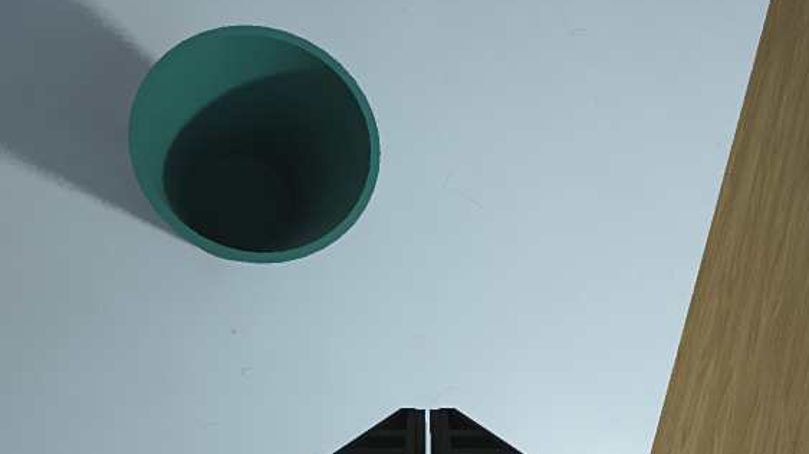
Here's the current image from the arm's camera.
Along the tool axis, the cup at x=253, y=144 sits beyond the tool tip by 138 mm.
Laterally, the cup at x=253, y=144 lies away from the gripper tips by 72 mm to the left.
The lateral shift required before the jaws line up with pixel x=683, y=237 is 151 mm to the right.
